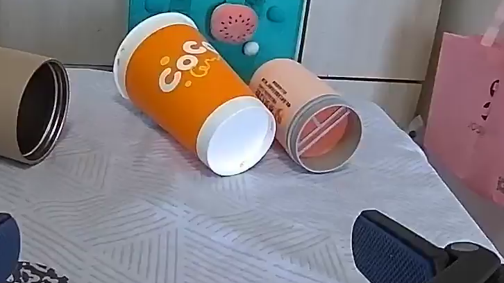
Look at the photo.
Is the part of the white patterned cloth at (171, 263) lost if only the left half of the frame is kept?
no
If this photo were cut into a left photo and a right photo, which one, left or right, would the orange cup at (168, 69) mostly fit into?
left
